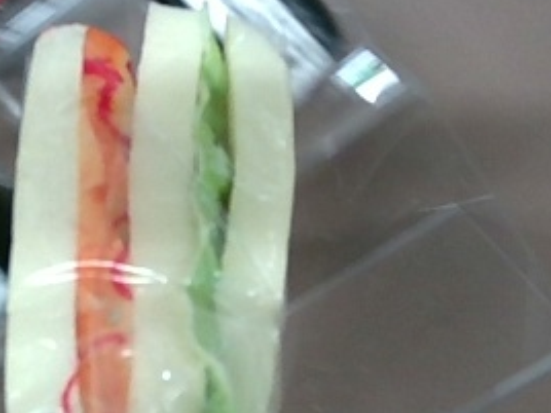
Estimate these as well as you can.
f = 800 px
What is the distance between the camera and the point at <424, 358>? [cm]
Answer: Approx. 35.4 cm.
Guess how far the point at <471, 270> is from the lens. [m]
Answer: Approx. 0.346 m.
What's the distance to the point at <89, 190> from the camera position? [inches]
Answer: Approx. 4.6 in.
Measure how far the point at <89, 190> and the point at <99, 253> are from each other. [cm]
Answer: Approx. 1.0 cm.
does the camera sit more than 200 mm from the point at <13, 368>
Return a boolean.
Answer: False
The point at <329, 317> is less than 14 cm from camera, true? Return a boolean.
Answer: False
